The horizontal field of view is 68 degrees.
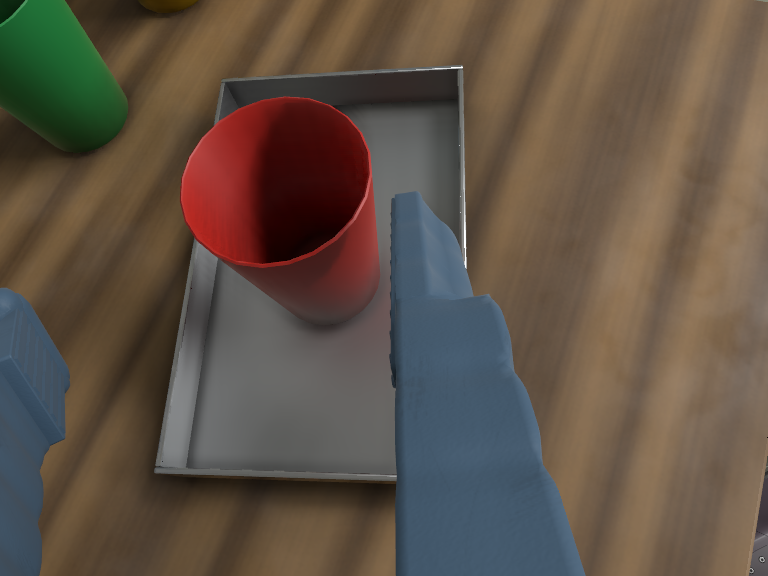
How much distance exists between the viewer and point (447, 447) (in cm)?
8.3

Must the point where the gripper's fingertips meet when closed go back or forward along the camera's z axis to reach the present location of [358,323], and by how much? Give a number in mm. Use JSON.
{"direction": "forward", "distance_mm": 100}

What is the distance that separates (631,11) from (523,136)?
113mm

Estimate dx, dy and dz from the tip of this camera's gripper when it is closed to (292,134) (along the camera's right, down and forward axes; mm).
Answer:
(-44, -51, 49)

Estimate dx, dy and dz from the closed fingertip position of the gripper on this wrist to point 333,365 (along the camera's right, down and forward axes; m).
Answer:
(-0.031, 0.054, 0.093)

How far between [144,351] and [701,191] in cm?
31.1

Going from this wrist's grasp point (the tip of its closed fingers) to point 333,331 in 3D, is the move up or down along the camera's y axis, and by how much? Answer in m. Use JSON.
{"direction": "down", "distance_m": 0.038}

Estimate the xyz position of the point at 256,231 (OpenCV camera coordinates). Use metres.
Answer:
(-0.062, -0.027, 0.274)

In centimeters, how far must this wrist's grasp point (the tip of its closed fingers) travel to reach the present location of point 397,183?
13.4

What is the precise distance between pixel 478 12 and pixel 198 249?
0.233m

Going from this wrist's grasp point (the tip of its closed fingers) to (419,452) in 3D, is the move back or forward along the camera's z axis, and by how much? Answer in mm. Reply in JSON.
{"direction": "back", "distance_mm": 110}

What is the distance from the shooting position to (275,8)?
1.265ft

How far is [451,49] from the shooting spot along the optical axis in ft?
1.165

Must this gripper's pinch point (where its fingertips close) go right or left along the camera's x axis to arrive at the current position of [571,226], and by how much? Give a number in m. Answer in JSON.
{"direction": "right", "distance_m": 0.096}

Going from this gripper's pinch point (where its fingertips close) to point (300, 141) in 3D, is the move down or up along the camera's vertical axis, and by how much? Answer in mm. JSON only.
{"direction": "up", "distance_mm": 49}

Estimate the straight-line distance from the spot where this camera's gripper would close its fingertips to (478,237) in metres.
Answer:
0.123

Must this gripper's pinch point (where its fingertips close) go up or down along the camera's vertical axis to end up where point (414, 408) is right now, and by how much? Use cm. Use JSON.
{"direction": "down", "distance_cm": 3.5}

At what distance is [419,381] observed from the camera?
9.8 cm

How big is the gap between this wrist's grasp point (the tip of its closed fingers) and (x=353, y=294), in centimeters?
7.2

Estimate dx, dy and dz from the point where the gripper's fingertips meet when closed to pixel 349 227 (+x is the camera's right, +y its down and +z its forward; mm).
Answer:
(-17, -6, 8)
